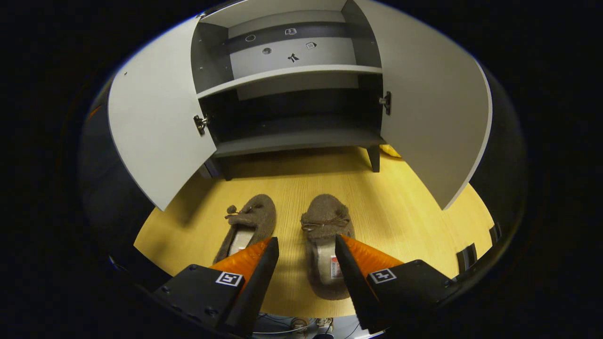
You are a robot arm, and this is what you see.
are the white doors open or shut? both wide open
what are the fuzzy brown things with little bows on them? a pair of slippers or moccasin shoes
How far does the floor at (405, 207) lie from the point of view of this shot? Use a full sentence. Seen from the camera, the floor at (405, 207) lies at a depth of 28.3 centimeters.
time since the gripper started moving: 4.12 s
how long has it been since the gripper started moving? 4.12 s
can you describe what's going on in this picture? a gripper with two orange and black fingers is pointed at a pair of brown shoes on a light wood surface. behind them is a small dark cabinet with its white doors swung open and a shelf inside. it's a fisheye view, so the edges are black and curved.
